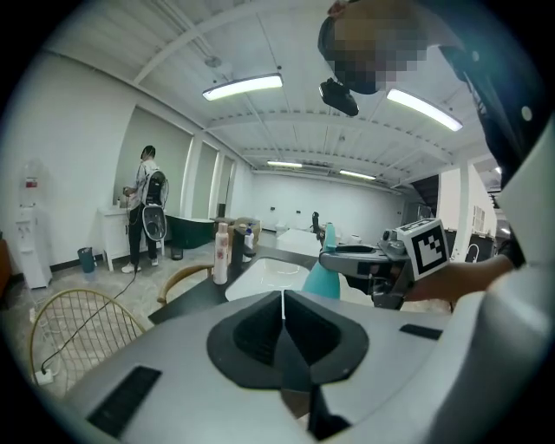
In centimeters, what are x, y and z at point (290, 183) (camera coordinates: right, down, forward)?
(41.8, -150.5, 479.0)

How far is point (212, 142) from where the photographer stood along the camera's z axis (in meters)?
3.003

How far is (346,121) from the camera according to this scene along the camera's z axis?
1.783 m

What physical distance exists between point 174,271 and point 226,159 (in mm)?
3619

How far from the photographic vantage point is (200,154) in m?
2.817

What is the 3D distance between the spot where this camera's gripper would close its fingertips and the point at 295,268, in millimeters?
626

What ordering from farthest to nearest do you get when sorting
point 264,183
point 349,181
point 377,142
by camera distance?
point 264,183
point 349,181
point 377,142

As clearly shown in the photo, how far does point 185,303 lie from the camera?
294 millimetres

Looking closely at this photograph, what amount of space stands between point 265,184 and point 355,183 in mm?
3365

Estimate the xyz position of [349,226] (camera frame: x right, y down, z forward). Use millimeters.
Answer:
(2621, 132, 4552)

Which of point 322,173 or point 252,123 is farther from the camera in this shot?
point 322,173

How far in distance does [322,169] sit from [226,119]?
3305 millimetres

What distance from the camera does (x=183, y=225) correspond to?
2159 millimetres

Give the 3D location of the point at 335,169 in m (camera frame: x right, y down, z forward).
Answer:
(1.884, -1.808, 4.011)

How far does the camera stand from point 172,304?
272mm

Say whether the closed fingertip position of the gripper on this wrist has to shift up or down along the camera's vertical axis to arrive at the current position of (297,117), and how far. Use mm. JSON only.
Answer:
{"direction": "up", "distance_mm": 1971}

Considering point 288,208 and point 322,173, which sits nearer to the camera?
point 322,173

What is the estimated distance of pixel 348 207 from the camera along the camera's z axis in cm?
446.9

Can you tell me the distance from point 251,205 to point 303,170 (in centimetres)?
243.6

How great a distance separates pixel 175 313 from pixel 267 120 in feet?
9.490

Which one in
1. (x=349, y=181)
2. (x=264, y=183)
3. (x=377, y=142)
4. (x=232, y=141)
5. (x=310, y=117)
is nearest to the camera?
(x=310, y=117)

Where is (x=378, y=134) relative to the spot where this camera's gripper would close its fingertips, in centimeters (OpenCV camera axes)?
(175.9, -162.8, 161.2)

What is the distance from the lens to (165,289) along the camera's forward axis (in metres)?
0.401

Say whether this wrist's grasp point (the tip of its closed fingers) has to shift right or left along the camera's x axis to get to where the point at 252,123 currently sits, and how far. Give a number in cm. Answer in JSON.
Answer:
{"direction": "left", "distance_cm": 53.5}

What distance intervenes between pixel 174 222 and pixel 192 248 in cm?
64.7

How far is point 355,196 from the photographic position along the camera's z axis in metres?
4.356

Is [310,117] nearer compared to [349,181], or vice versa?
[310,117]
